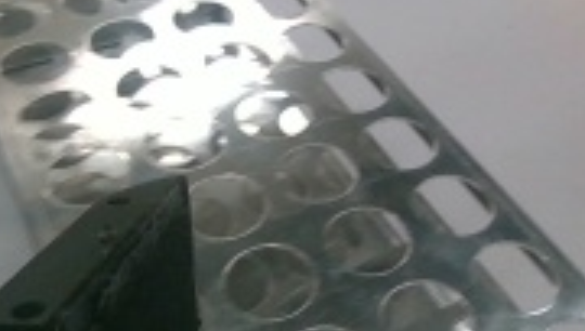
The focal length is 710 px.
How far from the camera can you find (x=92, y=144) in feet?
0.579

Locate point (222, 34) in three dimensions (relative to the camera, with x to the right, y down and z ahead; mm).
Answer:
(-19, -37, 208)

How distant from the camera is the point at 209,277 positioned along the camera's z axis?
148mm

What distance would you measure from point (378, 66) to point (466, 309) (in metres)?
0.083

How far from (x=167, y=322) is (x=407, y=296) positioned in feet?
0.226

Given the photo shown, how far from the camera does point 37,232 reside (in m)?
0.155

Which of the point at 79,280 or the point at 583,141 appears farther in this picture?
the point at 583,141

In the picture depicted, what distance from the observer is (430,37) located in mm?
338

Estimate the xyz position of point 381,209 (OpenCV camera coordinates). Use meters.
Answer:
(0.021, 0.010, 0.160)

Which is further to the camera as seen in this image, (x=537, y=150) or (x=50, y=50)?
(x=537, y=150)

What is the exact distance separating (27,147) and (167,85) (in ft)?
0.122

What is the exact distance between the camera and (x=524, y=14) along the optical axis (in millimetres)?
353

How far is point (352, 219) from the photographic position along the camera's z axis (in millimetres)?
158

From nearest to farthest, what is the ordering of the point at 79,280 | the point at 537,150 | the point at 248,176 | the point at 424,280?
the point at 79,280 → the point at 424,280 → the point at 248,176 → the point at 537,150

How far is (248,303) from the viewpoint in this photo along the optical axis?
14.3 cm

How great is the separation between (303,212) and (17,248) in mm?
129

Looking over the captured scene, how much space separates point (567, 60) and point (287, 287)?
23.6 centimetres

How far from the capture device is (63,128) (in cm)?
18.1

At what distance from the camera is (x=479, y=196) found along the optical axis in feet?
0.538

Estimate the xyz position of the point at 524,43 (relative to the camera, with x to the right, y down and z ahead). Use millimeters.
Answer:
(113, -59, 335)

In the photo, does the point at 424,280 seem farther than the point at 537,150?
No

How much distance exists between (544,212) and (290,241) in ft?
0.463

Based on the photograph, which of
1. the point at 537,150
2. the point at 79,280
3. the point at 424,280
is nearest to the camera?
the point at 79,280
